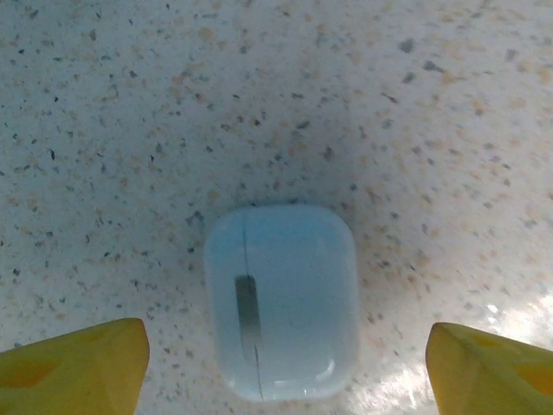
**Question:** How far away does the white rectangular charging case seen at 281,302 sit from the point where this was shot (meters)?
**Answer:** Roughly 0.099 m from the viewpoint.

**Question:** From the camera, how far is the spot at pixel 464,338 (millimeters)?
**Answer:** Roughly 80 mm.

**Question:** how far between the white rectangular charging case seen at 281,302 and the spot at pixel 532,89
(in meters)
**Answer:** They're about 0.095 m apart.

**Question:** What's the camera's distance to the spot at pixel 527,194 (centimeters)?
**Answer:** Roughly 10.7 cm.

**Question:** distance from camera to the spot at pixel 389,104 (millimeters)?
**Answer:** Depth: 107 mm.

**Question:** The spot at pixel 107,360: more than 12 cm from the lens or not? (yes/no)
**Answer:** No

